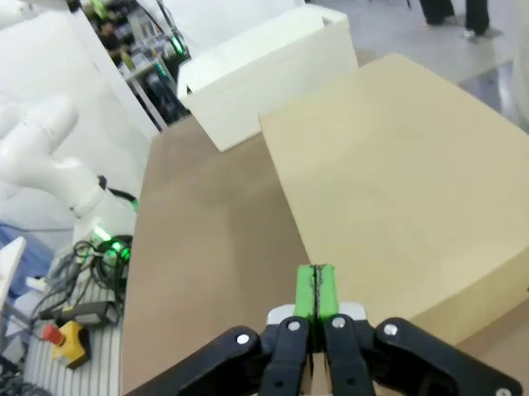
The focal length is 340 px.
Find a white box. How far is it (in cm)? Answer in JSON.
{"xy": [261, 74], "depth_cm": 59.2}
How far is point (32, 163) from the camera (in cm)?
62.7
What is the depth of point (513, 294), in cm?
21.1
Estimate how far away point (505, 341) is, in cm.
21.5
